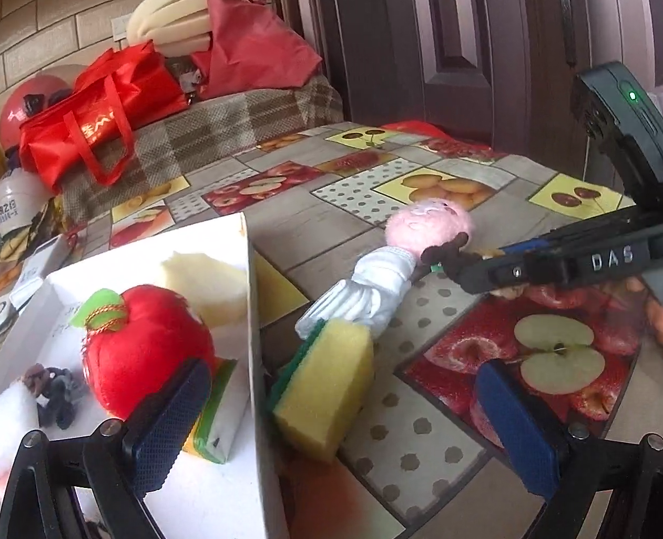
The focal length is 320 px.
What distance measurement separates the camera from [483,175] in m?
0.376

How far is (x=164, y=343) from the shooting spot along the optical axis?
0.118 metres

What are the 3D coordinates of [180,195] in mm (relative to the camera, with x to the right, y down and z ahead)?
(-253, -124, 489)

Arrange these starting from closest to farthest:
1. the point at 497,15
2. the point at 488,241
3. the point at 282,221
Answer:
the point at 488,241 < the point at 282,221 < the point at 497,15

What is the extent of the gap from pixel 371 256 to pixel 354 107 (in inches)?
29.32

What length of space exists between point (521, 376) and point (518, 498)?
2.80 inches

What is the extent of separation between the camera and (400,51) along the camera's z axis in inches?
30.38

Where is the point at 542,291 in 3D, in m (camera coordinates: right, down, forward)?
(0.154, 0.016, 0.200)

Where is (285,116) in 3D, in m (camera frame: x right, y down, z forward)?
(-0.112, -0.369, 0.716)

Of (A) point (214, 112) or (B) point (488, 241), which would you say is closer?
(B) point (488, 241)

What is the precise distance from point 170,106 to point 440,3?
0.715m

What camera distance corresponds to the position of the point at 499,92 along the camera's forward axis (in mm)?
594

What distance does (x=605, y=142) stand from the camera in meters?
0.136

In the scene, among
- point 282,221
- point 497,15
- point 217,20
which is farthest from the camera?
point 217,20

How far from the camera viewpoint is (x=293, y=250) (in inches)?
11.72

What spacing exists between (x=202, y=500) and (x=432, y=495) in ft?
0.355

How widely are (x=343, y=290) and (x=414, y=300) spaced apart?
6.6cm

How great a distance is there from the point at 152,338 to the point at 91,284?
23.5 cm

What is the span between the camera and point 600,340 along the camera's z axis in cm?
15.5

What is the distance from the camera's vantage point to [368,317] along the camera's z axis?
0.576ft

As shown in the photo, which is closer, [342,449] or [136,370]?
[136,370]

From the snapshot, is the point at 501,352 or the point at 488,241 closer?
the point at 501,352

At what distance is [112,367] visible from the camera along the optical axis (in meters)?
0.108
